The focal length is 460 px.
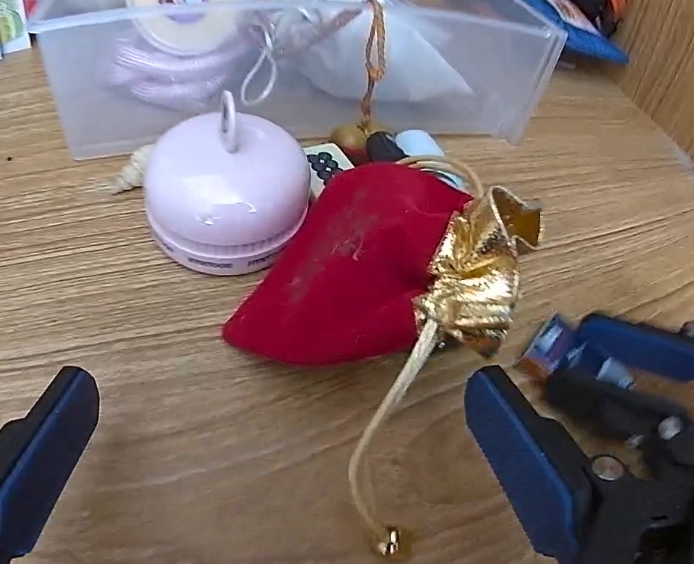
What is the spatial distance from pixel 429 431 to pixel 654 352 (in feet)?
0.302

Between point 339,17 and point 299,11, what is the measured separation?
0.056ft

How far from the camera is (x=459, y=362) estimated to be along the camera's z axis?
16.1 centimetres

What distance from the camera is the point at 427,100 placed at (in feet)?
0.721

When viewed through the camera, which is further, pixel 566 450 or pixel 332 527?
pixel 332 527

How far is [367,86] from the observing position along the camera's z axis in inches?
7.87

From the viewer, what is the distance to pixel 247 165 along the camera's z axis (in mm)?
144

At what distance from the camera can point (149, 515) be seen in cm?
10.8

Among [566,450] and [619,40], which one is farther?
[619,40]

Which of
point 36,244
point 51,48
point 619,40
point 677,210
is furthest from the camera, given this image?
point 619,40

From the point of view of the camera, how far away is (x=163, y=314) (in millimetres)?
148

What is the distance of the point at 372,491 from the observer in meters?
0.127

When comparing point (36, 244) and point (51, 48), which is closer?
point (51, 48)

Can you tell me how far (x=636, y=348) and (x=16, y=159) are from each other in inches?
11.25

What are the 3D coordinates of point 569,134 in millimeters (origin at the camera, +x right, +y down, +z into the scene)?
(162, -100, 289)

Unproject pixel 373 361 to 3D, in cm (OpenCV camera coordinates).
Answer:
(0.9, 2.7, 15.4)

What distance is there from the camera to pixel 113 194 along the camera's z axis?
0.573ft

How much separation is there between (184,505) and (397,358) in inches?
3.32

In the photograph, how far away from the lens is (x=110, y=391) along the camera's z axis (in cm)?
12.7

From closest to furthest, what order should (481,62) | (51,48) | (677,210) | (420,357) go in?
(420,357), (51,48), (481,62), (677,210)

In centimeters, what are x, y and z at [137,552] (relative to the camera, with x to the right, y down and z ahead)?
(-5.4, 7.6, 10.0)

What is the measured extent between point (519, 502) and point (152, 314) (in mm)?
126

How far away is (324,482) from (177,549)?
1.83 inches
